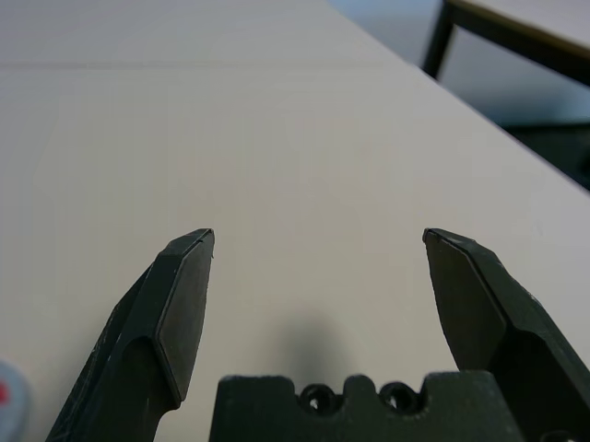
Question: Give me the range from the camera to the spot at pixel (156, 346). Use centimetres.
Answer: Depth: 7.7 centimetres.

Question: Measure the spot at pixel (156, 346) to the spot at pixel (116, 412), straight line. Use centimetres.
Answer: It's about 1.4 centimetres.

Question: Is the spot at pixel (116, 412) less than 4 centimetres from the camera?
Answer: no

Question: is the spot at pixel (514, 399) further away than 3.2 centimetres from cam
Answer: yes

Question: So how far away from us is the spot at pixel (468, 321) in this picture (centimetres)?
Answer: Its depth is about 9.3 centimetres.

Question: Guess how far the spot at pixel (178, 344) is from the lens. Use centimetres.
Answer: 8.9 centimetres or so.

